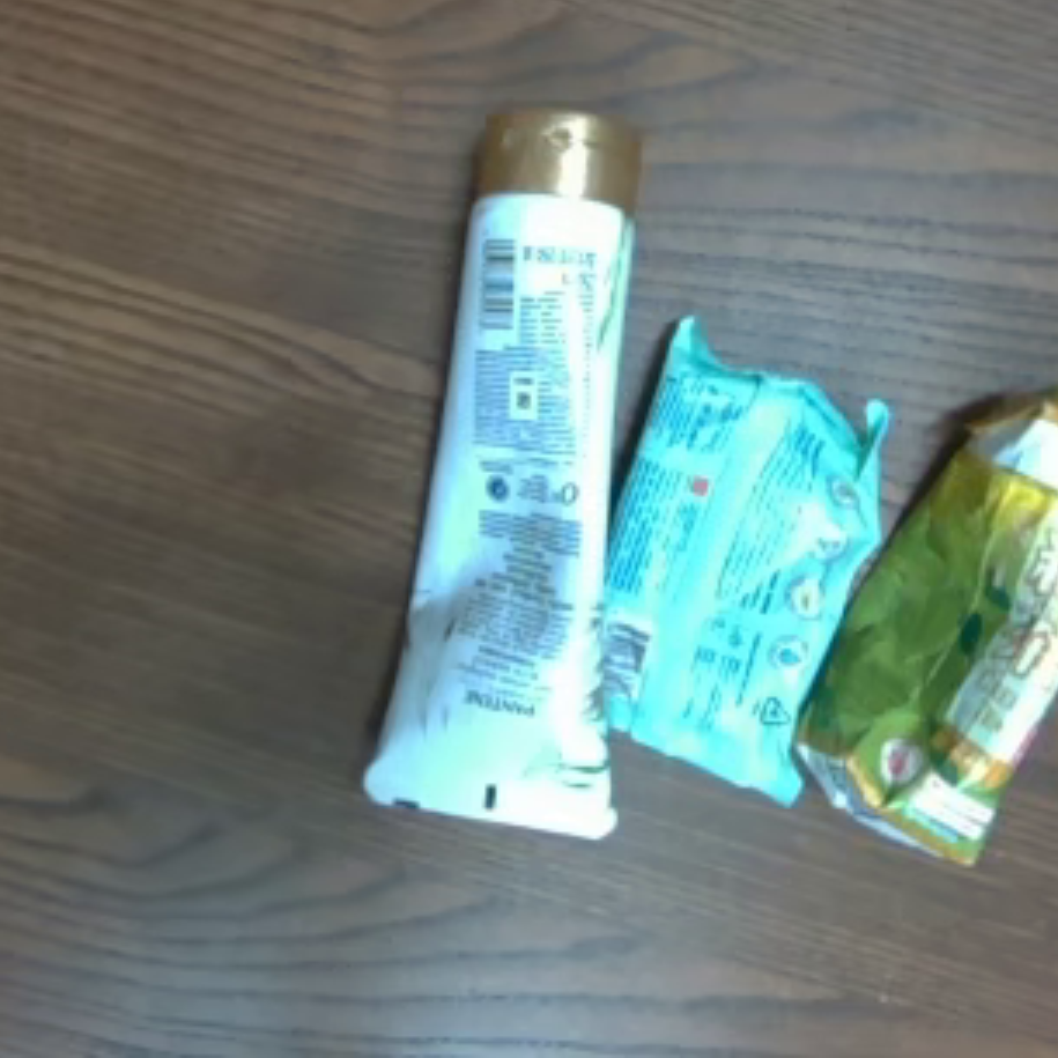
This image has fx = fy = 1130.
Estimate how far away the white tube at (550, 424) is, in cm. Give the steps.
Real size ≈ 21.1 cm
Edges: (486, 820), (600, 118)
Size in the image = √((600 − 486)² + (820 − 118)²) = 711 px
Depth = focal length × real size / size in the image = 1130 × 21.1 / 711 = 33.5 cm
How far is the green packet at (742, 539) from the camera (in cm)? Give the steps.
Real size ≈ 12.0 cm
Edges: (673, 755), (793, 382)
Size in the image = √((793 − 673)² + (755 − 382)²) = 392 px
Depth = focal length × real size / size in the image = 1130 × 12.0 / 392 = 34.6 cm
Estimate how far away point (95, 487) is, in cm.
36.5
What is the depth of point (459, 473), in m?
0.338
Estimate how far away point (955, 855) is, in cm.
32.3
